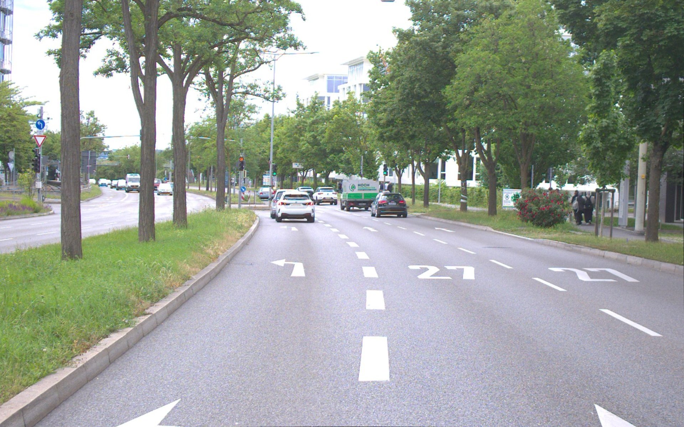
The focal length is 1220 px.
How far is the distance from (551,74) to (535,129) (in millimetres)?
3334

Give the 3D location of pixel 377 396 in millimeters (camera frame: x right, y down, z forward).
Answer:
(275, 1349, 8828)

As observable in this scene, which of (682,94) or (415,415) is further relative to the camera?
(682,94)

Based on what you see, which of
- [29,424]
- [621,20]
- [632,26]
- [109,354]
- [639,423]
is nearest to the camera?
[29,424]

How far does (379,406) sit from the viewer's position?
8.55 m

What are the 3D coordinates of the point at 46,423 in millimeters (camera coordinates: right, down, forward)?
(-1851, 1348, 7718)

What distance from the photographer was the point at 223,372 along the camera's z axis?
33.0 ft

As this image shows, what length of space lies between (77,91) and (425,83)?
38439 millimetres

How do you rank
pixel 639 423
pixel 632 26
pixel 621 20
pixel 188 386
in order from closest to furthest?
pixel 639 423, pixel 188 386, pixel 621 20, pixel 632 26

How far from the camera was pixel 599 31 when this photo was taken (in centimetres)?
3293

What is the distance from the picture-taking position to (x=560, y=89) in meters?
48.0

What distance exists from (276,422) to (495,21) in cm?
4919

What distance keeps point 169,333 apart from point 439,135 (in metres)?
57.0

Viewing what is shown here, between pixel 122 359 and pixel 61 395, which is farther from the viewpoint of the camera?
pixel 122 359

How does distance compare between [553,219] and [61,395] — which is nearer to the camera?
[61,395]

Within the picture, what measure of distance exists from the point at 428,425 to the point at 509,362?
3.14 metres

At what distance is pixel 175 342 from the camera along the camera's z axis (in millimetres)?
11887

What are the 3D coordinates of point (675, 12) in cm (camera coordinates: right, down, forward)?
(833, -484, 3028)

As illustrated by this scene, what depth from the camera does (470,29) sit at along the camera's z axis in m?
56.7

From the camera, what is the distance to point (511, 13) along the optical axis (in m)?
56.1

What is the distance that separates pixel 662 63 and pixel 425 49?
2519 centimetres

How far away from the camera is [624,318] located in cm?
1511

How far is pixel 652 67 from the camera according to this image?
33800 millimetres
